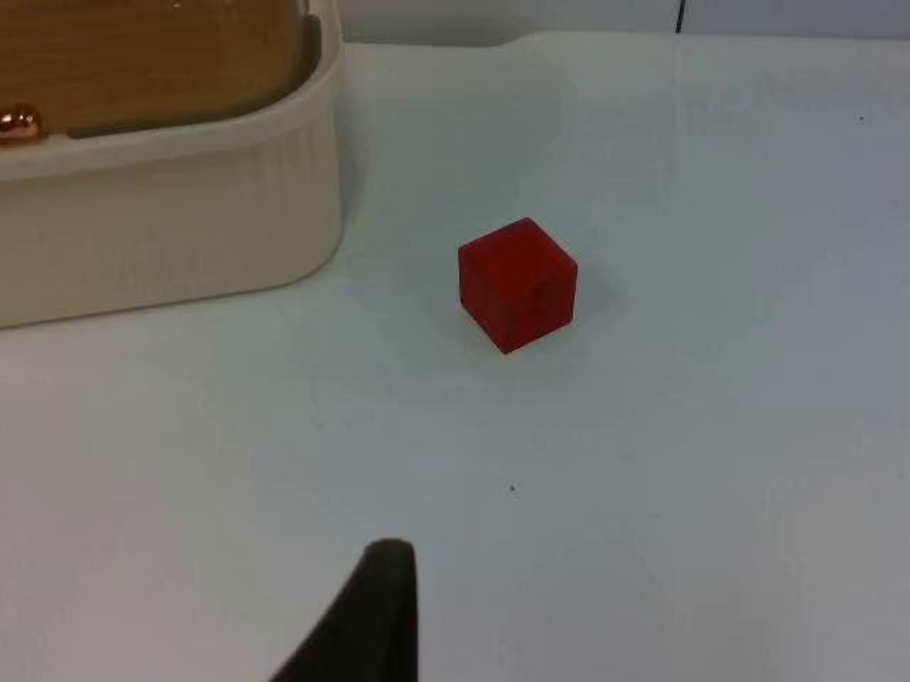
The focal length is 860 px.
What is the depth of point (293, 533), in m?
0.424
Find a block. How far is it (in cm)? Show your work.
Position in the image: (518, 282)
Edge pixels: (466, 309), (571, 257)
Size in the image = √((571 - 466)² + (309 - 257)²) = 117 px
Real size ≈ 7.0 cm
Distance from the camera = focal length · real size / size in the image = 860 · 7.0 / 117 = 51.5 cm
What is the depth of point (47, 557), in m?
0.419
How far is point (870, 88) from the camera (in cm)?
66.4
